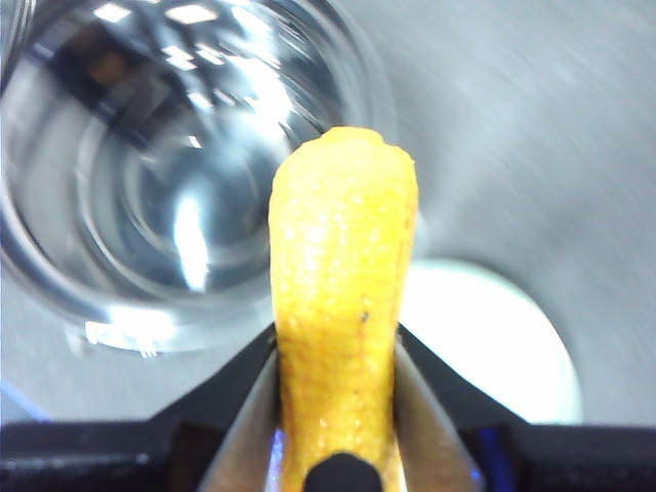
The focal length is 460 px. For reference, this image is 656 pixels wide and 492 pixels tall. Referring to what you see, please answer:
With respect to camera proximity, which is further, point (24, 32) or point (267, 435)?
point (24, 32)

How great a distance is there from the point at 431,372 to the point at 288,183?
5.3 centimetres

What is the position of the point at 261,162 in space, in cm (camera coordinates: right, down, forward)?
(-5.7, -6.3, 35.2)

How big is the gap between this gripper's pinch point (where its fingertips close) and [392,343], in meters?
0.03

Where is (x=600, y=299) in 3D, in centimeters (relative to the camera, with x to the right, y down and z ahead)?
(22.0, 4.6, 38.7)

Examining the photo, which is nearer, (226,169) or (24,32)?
(24,32)

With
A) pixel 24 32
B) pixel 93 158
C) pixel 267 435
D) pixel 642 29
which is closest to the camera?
pixel 267 435

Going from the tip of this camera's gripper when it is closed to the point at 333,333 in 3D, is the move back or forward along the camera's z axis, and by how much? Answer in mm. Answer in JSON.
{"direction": "back", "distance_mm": 30}

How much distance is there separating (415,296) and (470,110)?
173 mm

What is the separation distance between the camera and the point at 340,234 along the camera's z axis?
0.10 meters

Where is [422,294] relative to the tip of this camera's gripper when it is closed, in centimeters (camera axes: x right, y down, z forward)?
(7.0, 1.5, 24.1)

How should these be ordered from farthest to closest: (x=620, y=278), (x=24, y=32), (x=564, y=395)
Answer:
(x=620, y=278), (x=564, y=395), (x=24, y=32)

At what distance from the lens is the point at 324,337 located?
10.4 centimetres

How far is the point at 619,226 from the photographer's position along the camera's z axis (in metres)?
0.40

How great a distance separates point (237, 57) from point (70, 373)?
28.4 centimetres

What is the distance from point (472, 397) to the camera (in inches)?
3.53

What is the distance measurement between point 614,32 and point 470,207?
0.699 feet

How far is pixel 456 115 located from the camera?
1.340 feet

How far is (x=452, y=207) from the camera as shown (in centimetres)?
39.7

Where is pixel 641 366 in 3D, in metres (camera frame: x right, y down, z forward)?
(0.250, 0.100, 0.380)

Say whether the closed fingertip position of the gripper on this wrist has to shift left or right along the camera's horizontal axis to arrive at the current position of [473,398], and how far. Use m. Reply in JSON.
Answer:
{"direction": "right", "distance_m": 0.026}

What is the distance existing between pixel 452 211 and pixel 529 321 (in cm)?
10.8

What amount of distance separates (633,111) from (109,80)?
429 mm

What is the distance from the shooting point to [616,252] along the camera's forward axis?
0.39 metres

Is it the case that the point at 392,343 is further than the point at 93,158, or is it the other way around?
the point at 93,158

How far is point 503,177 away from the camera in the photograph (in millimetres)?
400

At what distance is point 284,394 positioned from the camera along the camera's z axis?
0.11 metres
